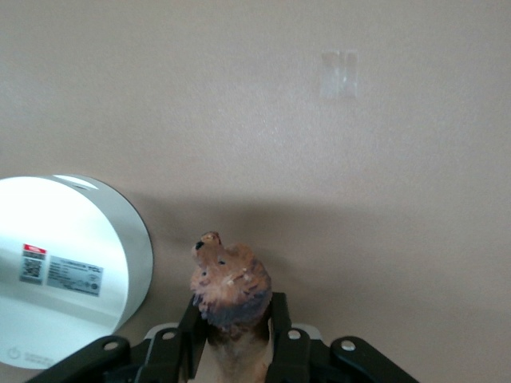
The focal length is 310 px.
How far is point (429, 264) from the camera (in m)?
0.205
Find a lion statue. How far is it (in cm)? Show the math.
Position in the image: (231, 291)
Edges: (196, 307), (268, 307)
Size in the image = 268 - 196 = 72 px
Physical size ≈ 2.9 cm
Depth = focal length * physical size / size in the image = 310 * 2.9 / 72 = 12.5 cm
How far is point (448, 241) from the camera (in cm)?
20.3
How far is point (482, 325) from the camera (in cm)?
20.7
